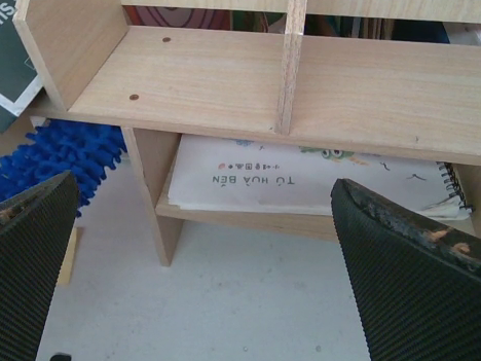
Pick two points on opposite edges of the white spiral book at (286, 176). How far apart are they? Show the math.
Real size ≈ 28.6 cm
Opposite edges: (174, 171), (458, 184)
Size in the image = sqrt((458 - 174)^2 + (184 - 171)^2) = 284 px
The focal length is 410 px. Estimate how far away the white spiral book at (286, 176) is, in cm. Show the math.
Depth = focal length * real size / size in the image = 410 * 28.6 / 284 = 41.3 cm
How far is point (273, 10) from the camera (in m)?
0.387
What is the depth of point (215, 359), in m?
0.430
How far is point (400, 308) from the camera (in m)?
0.098
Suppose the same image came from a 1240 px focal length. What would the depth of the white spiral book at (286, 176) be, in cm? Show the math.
Depth = focal length * real size / size in the image = 1240 * 28.6 / 284 = 124.9 cm
